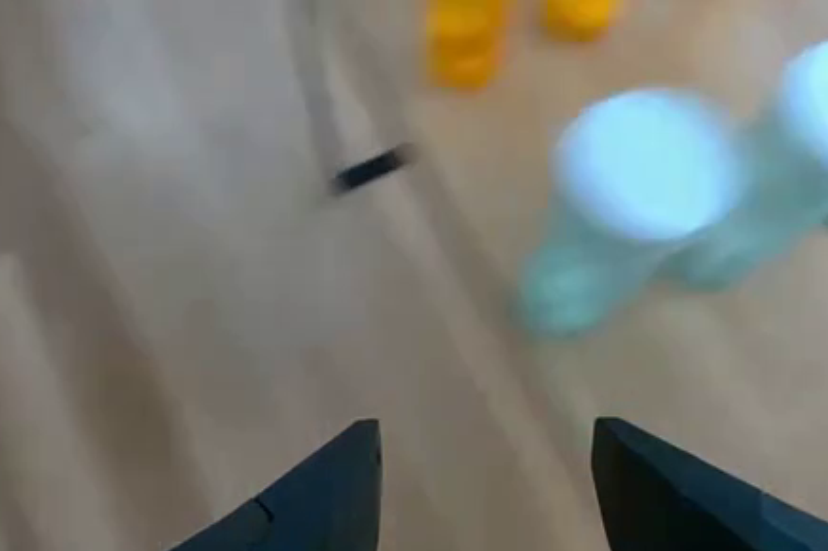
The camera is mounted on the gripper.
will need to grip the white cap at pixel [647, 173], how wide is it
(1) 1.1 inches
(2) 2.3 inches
1
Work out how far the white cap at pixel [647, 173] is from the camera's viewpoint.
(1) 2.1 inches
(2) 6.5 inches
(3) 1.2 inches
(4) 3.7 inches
4
